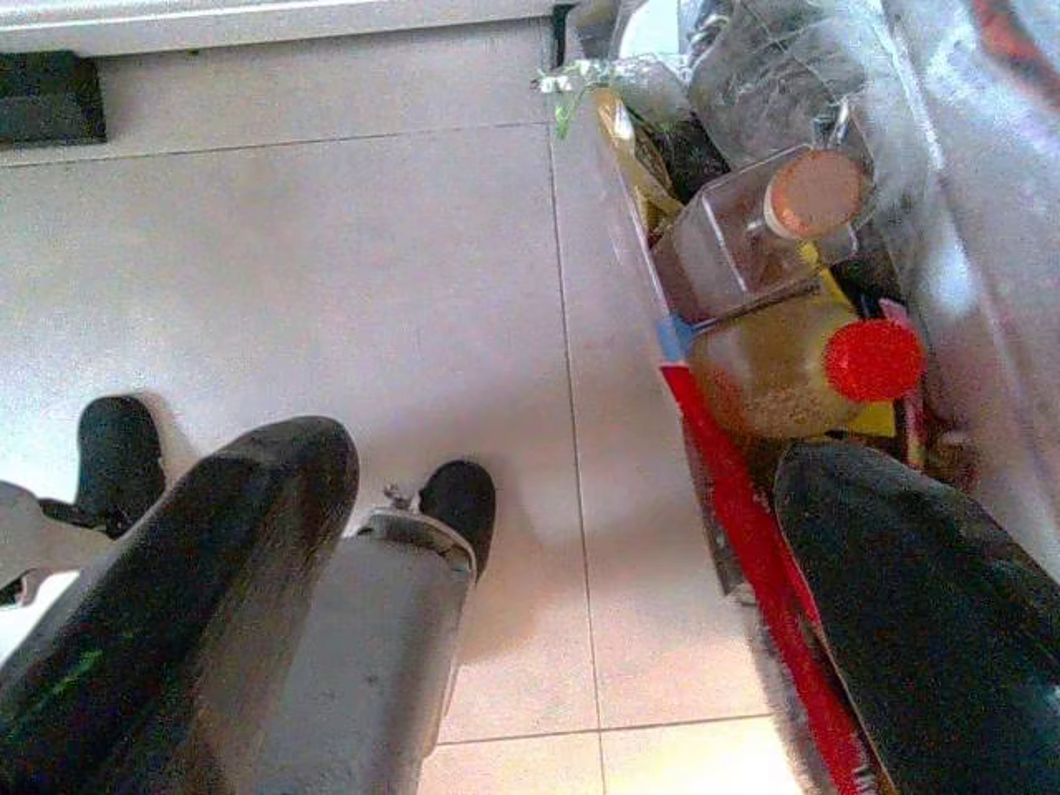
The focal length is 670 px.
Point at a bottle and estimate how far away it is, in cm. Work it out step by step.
Pixel: (785, 371)
Endpoints: (785, 302), (833, 427)
Size in pixels = √((833 - 785)² + (427 - 302)²) = 134 px
Real size ≈ 6.2 cm
Distance from the camera = focal length · real size / size in pixels = 670 · 6.2 / 134 = 31.0 cm
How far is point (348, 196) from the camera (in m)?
0.63
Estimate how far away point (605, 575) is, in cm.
67.0
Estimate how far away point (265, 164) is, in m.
0.63
